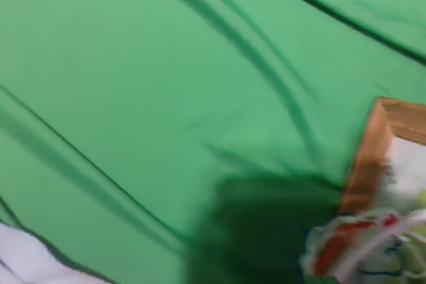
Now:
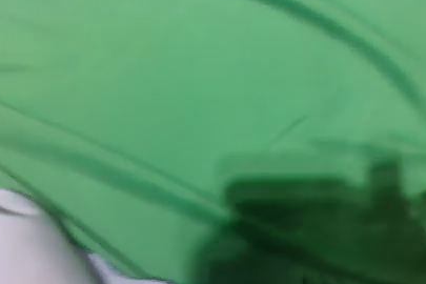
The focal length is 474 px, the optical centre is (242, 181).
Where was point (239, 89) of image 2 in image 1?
[150, 81]
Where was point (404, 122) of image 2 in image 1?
[292, 151]
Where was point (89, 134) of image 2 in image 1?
[0, 82]
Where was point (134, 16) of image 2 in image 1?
out of view
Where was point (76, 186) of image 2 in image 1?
out of view
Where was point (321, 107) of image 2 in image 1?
[221, 117]
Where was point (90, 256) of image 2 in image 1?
out of view
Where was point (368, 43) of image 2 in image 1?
[276, 72]
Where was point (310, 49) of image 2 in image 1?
[223, 63]
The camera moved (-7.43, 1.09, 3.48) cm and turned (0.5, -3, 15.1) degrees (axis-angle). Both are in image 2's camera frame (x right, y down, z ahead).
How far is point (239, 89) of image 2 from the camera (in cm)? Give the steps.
Same point in image 1: (150, 81)
Lens distortion: small
With the camera's turn undone = (150, 81) rotated by (-0.5, 3, -15.1) degrees = (153, 110)
Shift in x = 153 - 239 = -86 px
Pixels from centre = 153 - 242 = -89 px
Depth = (focal length × move right - pixels from centre × move ahead) / shift = (474 × (-7.43) - (-89) × 3.48) / (-86) = (-3521.82 - (-309.72)) / (-86) = -3212.1 / (-86) = 37.4 cm
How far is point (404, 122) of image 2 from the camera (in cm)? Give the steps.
Same point in image 1: (292, 151)
Lens distortion: small
With the camera's turn undone = (292, 151) rotated by (-0.5, 3, -15.1) degrees = (308, 140)
Shift in x = 308 - 404 = -96 px
Pixels from centre = 308 - 242 = 66 px
Depth = (focal length × move right - pixels from centre × move ahead) / shift = (474 × (-7.43) - 66 × 3.48) / (-96) = (-3521.82 - 229.68) / (-96) = -3751.5 / (-96) = 39.1 cm
